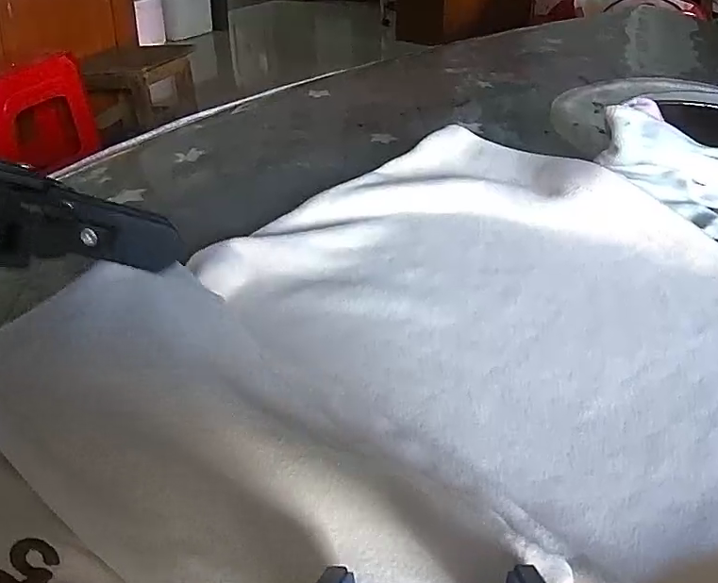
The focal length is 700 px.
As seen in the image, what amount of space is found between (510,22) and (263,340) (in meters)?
3.79

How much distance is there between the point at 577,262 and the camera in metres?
0.30

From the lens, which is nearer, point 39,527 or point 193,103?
point 39,527

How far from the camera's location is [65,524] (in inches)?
7.07

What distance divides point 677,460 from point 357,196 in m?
0.20

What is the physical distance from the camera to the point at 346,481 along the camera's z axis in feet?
0.58

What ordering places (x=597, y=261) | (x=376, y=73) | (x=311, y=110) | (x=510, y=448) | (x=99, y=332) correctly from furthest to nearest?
1. (x=376, y=73)
2. (x=311, y=110)
3. (x=597, y=261)
4. (x=99, y=332)
5. (x=510, y=448)

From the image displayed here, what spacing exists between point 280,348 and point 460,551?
0.12 metres

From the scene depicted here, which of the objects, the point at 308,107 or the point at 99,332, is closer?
the point at 99,332

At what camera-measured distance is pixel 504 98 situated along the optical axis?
525 millimetres

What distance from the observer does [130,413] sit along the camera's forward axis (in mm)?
205

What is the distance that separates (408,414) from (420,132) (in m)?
0.28

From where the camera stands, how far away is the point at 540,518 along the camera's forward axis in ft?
0.60

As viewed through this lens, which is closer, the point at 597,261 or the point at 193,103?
the point at 597,261

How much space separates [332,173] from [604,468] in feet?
0.83

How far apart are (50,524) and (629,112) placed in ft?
1.17

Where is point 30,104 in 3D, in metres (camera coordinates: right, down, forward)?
(-0.853, -0.515, 1.646)

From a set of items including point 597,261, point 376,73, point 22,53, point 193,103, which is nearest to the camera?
point 597,261

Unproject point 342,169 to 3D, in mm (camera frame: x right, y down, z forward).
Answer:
(-11, -72, 406)

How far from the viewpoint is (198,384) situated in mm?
214

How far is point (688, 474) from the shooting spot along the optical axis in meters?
0.19

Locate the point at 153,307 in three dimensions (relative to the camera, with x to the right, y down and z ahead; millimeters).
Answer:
(-73, 4, 242)

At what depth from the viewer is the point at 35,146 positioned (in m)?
1.70
